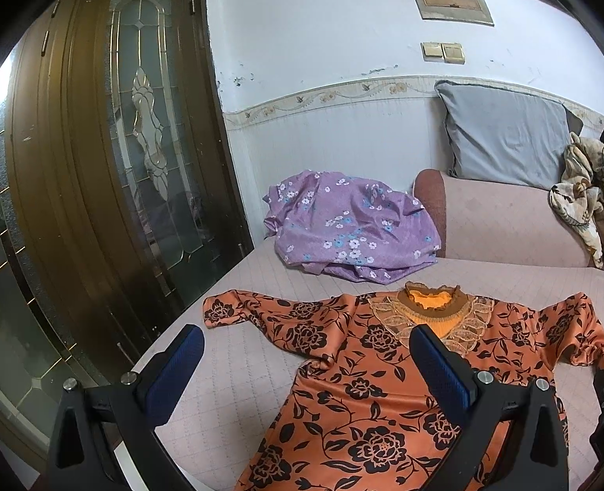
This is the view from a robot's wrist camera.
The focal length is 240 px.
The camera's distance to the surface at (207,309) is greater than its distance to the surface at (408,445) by 29.5 cm.
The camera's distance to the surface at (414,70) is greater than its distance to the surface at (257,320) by 15.4 cm.
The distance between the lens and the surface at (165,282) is 76.4 cm.
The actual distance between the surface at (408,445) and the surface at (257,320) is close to 34.1 cm.
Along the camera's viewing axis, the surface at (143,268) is 67.5 cm out.
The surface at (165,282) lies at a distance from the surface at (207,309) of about 41.5 cm.
